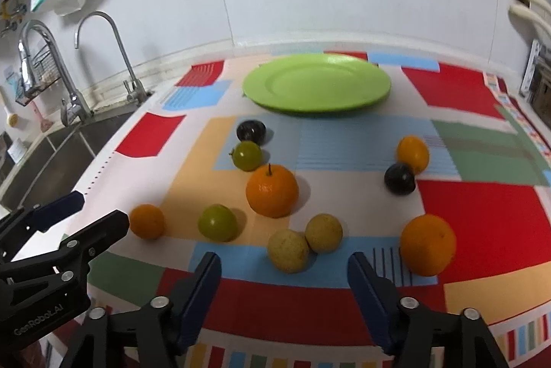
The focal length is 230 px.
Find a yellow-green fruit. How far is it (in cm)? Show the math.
Position in the image: (323, 233)
Opposite edges: (314, 216), (333, 251)
Size in pixels = √((333 − 314)² + (251 − 216)²) = 40 px
Real size ≈ 2.6 cm
Distance = focal length × real size ÷ size in pixels = 230 × 2.6 ÷ 40 = 14.9 cm
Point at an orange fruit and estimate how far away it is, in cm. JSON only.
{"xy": [427, 242], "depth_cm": 11.8}
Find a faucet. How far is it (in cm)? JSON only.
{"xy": [138, 95], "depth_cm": 41.9}
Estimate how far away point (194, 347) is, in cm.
12.0
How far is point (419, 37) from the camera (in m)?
0.338
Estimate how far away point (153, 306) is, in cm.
6.7
